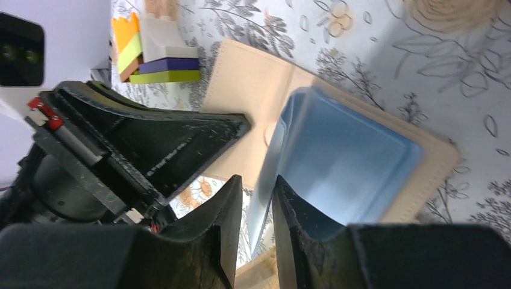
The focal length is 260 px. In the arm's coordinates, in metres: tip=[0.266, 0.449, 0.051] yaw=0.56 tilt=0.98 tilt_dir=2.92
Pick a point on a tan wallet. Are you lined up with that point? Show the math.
Tan wallet: pixel (254, 81)
Going straight down, the gripper lands at: (286, 168)
Gap right in the picture ≈ -0.037 m
Gap up in the picture ≈ 0.054 m
Picture right, in the arm's axes = (cos(yaw), sin(yaw)) = (cos(0.56), sin(0.56)) = (0.847, 0.531)
Picture up, in the arm's axes = (-sin(yaw), cos(yaw)) = (-0.531, 0.847)
Move = gap right × picture right + gap up × picture up = -0.037 × (0.847, 0.531) + 0.054 × (-0.531, 0.847) = (-0.060, 0.026) m
Goal = tip + move = (0.266, 0.449) + (-0.060, 0.026) = (0.206, 0.475) m
Distance to move = √((-0.060)² + 0.026²) = 0.065 m
Lined up (within 0.02 m)? 0.065 ≥ 0.02, so no
